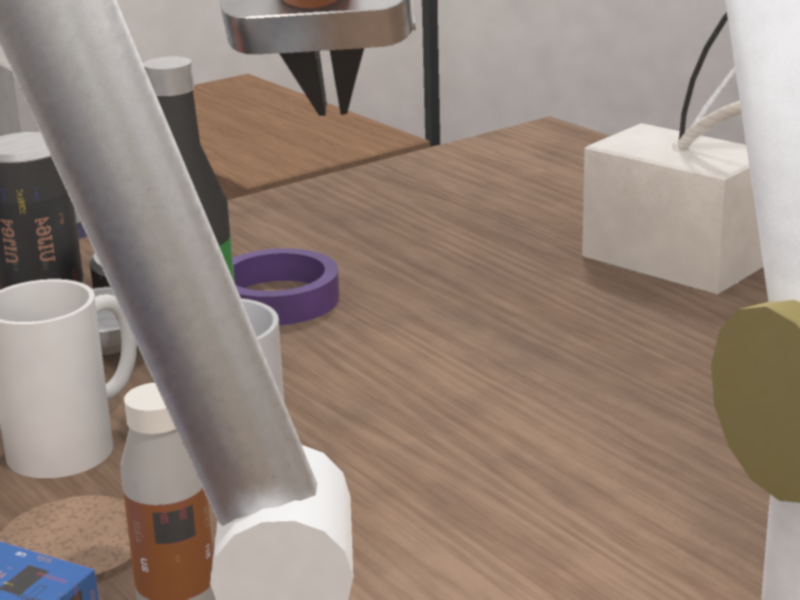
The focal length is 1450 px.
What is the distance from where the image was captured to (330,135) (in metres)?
2.941

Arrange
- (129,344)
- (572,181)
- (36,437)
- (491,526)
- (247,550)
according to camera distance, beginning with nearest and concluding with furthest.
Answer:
(247,550) < (491,526) < (36,437) < (129,344) < (572,181)

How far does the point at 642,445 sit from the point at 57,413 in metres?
0.361

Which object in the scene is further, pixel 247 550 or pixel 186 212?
pixel 247 550

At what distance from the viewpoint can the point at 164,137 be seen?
53.3 centimetres

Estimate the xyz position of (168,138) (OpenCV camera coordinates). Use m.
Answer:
(-0.086, -0.060, 0.537)

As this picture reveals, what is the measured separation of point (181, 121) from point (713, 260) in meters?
0.435

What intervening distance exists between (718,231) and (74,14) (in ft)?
2.263

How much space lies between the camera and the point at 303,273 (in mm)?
1159

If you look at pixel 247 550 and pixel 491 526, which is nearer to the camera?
pixel 247 550

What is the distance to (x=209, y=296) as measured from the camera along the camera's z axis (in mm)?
550

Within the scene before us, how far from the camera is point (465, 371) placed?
3.311ft

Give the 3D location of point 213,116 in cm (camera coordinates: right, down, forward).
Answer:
(-39.7, -39.1, 309.0)

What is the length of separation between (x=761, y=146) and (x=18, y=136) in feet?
2.447

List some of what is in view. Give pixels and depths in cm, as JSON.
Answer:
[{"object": "bottle", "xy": [163, 505], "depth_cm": 72.2}, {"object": "can", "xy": [35, 215], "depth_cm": 111.0}]

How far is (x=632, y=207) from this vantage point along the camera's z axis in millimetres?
1140

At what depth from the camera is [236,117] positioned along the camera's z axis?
3.078 meters

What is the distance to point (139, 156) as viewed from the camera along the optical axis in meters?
0.524
